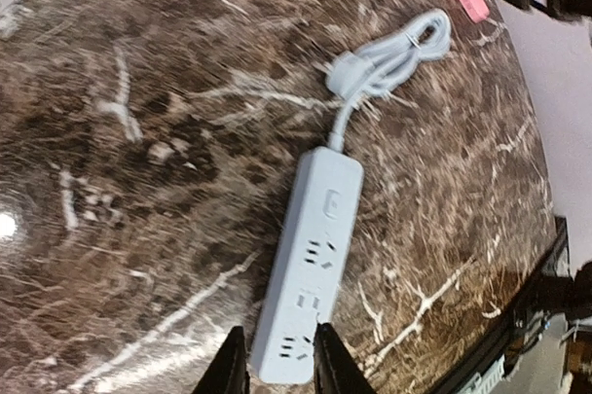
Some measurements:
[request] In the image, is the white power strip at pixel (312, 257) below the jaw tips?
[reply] no
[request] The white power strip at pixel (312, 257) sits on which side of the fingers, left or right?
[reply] right
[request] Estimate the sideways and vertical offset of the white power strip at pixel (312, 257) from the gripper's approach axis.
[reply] right 23 millimetres, down 62 millimetres
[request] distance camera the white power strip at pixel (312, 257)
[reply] 221 millimetres
